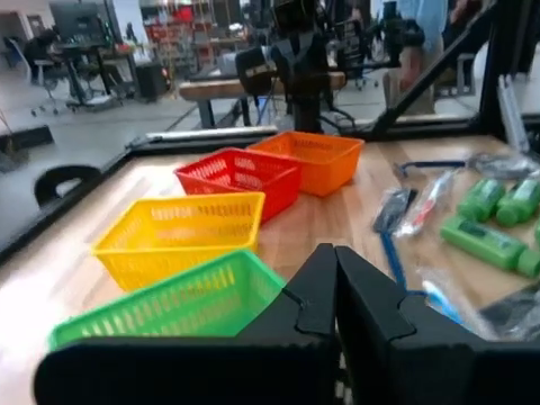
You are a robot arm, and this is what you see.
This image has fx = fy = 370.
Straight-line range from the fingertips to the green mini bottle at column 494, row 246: 0.35m.
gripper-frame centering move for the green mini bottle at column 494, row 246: Right: 0.20m and down: 0.12m.
